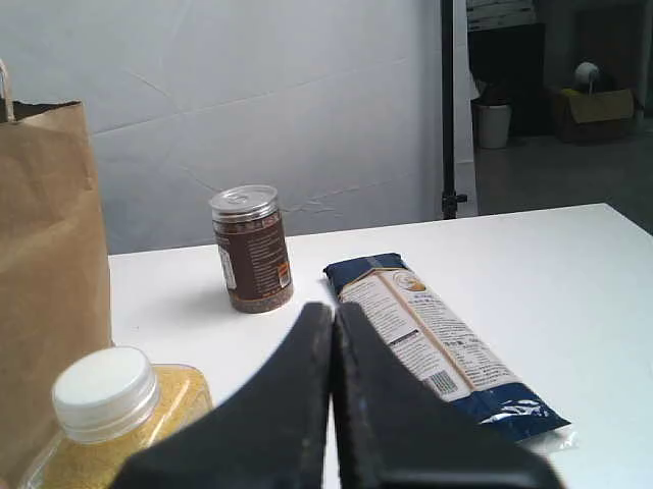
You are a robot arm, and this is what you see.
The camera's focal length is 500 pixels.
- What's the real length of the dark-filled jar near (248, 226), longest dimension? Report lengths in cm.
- 13.6 centimeters.
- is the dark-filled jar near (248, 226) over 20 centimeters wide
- No.
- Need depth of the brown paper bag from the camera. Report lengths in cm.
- 33.1 centimeters.
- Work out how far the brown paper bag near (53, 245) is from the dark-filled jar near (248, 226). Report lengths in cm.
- 20.1 centimeters.
